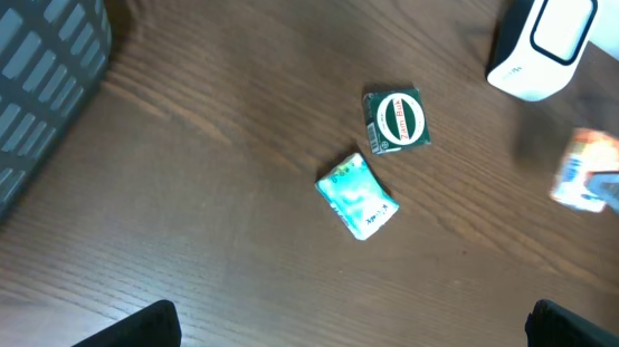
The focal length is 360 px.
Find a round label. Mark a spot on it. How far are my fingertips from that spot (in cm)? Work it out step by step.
Where the fingertips would meet: pixel (346, 322), depth ≈ 9.5 cm
Round label: pixel (400, 114), depth ≈ 39.2 cm
Forward = object depth − fingertip depth = 39.2 − 9.5 = 29.7 cm
Right of the fingertips ≈ 5.5 cm
Down from the fingertips ≈ -12.0 cm
Straight-line distance = √(forward² + right² + down²) = √(29.7² + 5.5² + (-12.0)²) = 32.5 cm
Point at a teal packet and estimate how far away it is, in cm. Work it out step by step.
Pixel: (353, 193)
Opposite edges: (336, 168), (381, 226)
Apparent size = √((381 − 336)² + (226 − 168)²) = 73 px
Actual size ≈ 7.5 cm
Depth = focal length × actual size / apparent size = 360 × 7.5 / 73 = 37.0 cm
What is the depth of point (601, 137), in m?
0.344
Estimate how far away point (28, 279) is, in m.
0.295
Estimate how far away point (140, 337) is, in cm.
7.8
